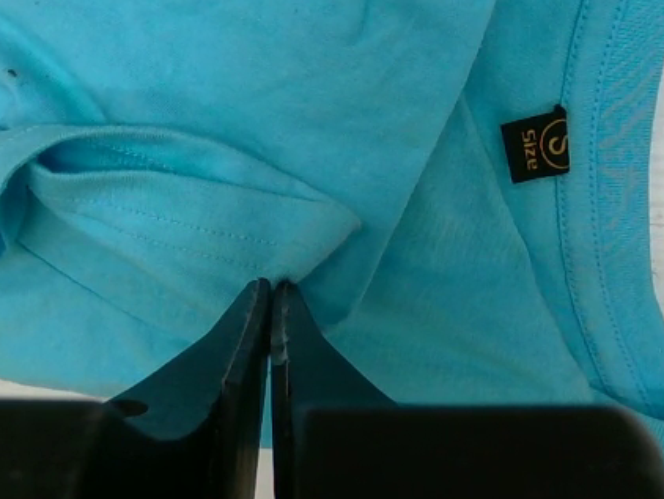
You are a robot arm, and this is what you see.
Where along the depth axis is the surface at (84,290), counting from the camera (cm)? 20.4 cm
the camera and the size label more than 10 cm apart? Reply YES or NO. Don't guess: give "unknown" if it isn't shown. YES
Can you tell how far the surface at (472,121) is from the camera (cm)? 16.5 cm
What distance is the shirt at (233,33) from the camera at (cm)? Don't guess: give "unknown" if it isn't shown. 16.0 cm
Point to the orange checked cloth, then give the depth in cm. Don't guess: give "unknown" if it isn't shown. unknown
